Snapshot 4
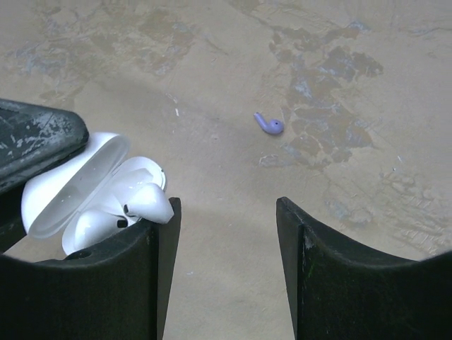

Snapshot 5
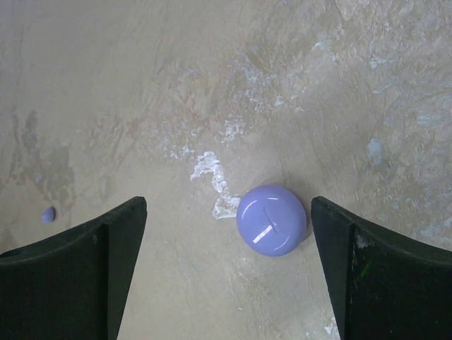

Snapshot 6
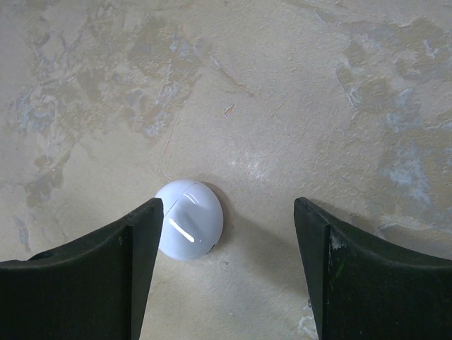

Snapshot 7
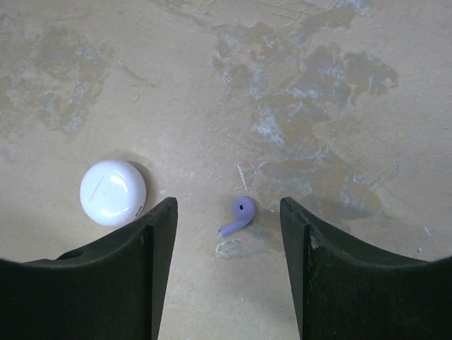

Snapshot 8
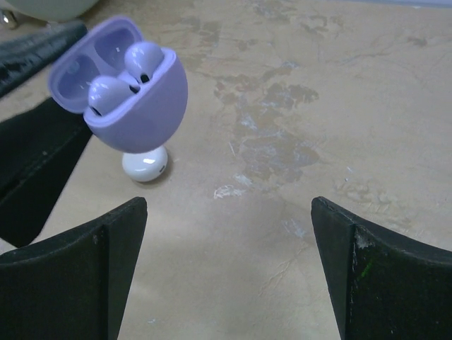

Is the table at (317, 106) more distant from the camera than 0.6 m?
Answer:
No
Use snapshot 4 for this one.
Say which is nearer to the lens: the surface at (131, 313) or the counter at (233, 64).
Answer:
The surface at (131, 313) is nearer the lens.
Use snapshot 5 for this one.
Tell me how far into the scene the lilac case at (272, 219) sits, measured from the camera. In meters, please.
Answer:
The camera is 0.181 m from the lilac case at (272, 219).
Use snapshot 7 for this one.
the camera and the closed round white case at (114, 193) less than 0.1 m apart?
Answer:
No
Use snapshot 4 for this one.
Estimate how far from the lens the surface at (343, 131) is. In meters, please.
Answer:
Close to 0.286 m.
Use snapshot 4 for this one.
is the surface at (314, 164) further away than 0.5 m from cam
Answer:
No
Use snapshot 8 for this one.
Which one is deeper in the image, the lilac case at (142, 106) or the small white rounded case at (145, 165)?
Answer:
The small white rounded case is more distant.
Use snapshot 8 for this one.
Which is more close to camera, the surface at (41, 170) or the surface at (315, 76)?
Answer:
That would be the surface at (41, 170).
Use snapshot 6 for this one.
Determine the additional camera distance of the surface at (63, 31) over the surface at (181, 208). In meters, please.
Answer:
0.095 m more distance.
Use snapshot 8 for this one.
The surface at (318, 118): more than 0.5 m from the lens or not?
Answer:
No
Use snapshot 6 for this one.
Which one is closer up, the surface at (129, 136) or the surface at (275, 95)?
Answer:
Looks like the surface at (275, 95).
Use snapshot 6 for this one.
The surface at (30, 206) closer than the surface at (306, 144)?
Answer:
No
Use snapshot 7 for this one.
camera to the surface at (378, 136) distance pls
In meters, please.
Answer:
I'd say 0.182 m.
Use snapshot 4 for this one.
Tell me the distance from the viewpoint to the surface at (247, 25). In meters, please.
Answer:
That's 0.325 m.
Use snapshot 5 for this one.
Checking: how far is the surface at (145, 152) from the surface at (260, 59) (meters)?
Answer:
About 0.137 m, straight-line.
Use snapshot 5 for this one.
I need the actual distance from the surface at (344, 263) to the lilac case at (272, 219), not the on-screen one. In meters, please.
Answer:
Straight line: 0.076 m.
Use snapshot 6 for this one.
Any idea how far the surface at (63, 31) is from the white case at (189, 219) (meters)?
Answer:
Roughly 0.229 m.
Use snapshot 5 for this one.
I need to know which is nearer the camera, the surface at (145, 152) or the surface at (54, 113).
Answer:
The surface at (145, 152) is closer.
